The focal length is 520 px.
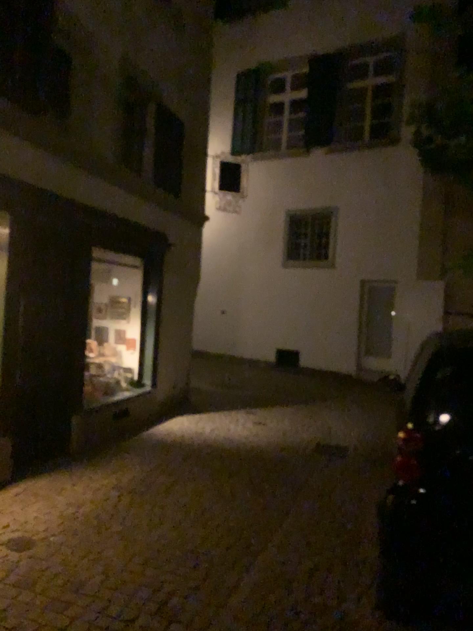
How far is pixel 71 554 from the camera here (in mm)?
3170

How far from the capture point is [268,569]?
324 centimetres

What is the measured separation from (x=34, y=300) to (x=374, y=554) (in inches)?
132

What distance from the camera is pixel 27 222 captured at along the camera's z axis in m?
4.30

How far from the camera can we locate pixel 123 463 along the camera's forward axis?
193 inches

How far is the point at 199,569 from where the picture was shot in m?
3.17

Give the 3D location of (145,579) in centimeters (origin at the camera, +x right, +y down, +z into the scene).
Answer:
(-52, 157, 301)

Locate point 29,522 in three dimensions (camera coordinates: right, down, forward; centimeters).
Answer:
(-140, 146, 353)

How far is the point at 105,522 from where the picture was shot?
364 centimetres

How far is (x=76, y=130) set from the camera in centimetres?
474

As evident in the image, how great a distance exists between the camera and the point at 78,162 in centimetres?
480

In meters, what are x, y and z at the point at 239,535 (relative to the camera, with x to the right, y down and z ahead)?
(0.02, 1.60, 3.68)

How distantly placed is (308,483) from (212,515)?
1206 millimetres

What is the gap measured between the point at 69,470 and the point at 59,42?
3.68 meters

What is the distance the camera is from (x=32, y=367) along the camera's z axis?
4.51 meters
